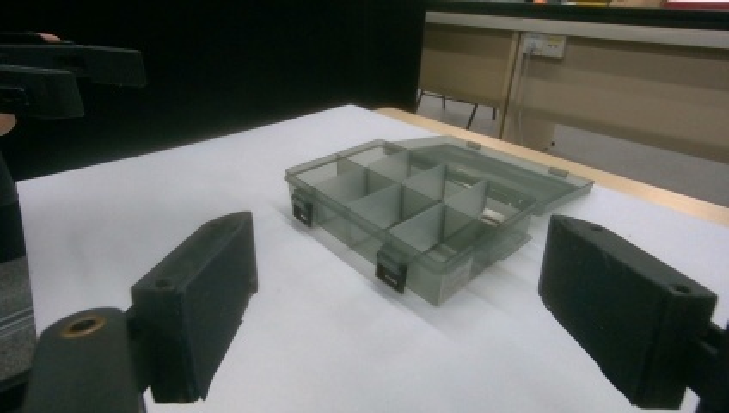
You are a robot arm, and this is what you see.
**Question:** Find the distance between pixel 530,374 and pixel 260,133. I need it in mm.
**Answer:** 480 millimetres

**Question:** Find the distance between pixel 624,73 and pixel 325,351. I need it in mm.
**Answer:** 1588 millimetres

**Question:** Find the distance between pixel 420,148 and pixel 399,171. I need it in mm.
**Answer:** 90 millimetres

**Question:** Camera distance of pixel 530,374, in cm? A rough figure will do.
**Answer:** 22 centimetres

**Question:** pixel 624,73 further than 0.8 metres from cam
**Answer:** Yes

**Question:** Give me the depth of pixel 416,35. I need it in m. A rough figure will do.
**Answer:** 1.28 metres

